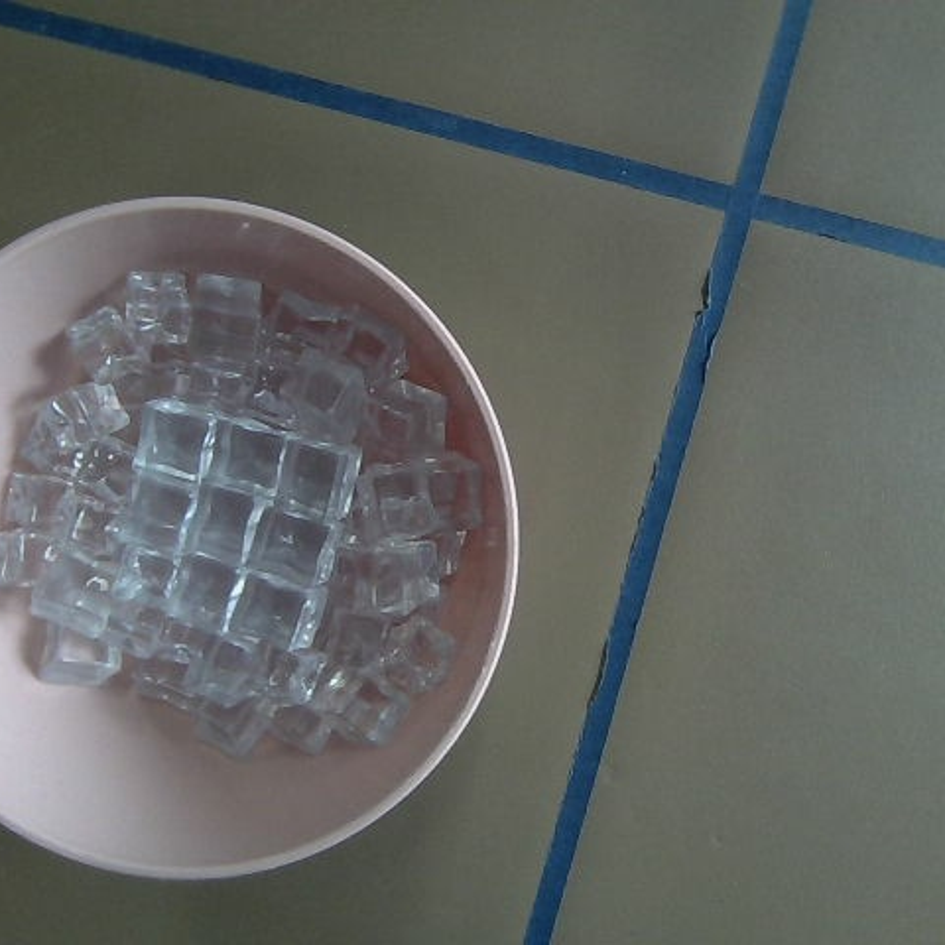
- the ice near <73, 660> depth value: 319 millimeters
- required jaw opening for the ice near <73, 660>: 25 millimeters
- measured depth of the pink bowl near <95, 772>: 306 millimeters
